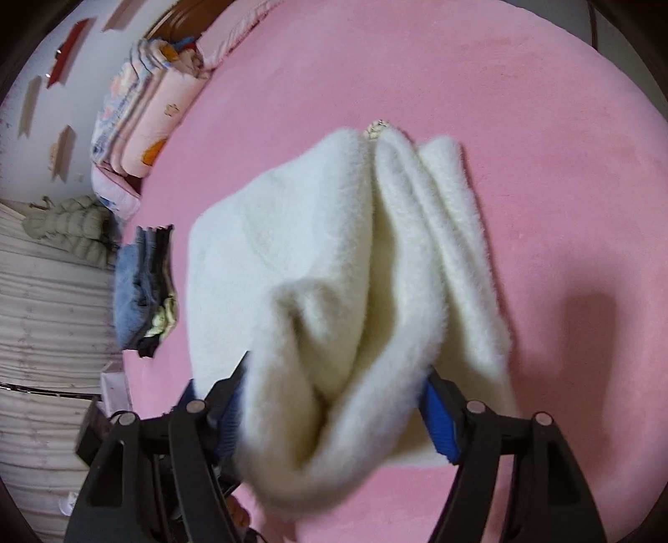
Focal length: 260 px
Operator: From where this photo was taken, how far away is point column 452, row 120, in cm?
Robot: About 17.3 centimeters
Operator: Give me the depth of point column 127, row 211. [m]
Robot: About 1.037 meters
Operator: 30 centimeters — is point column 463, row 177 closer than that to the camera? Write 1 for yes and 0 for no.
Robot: 1
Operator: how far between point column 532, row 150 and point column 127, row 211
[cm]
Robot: About 161.9 centimeters
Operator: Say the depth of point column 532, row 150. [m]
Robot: About 0.131 meters
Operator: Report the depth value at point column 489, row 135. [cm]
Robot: About 15.3 centimeters
